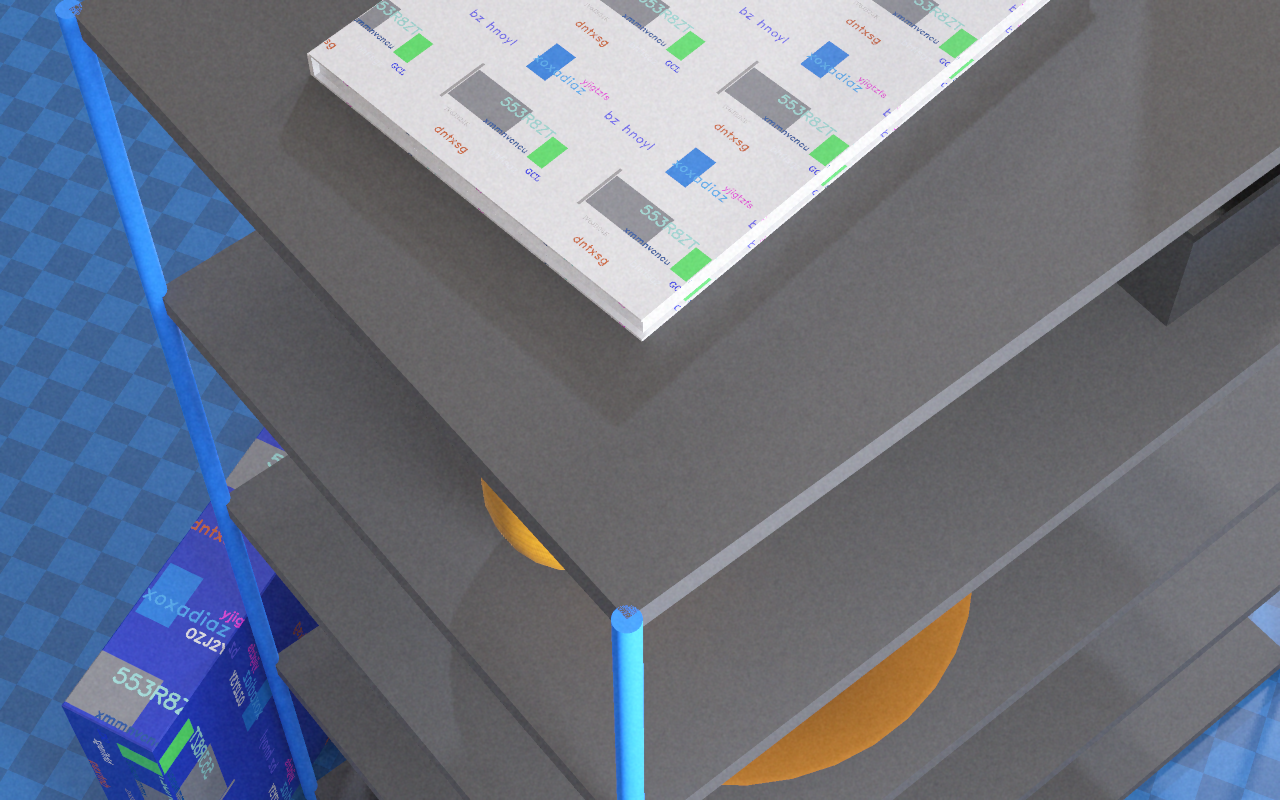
Operator: Give the 3D distance separating the spot at pixel <1138, 717> and the spot at pixel <541, 414>. (in millimeters) Return JSON.
Robot: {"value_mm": 718}
Operator: Judge whether the spot at pixel <798, 27> lies more than 400 millimetres away from the camera. Return JSON.
Robot: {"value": true}
Operator: what is distance of the spot at pixel <546, 411> to the camera
(in millimeters) Return JSON.
Robot: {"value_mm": 648}
Operator: distance from camera to the spot at pixel <391, 645> in millimeters? Return JSON.
Robot: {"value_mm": 954}
Operator: Tell me how far into the scene the spot at pixel <597, 272> sits, measured from the camera. (in millimeters) Return JSON.
Robot: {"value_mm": 662}
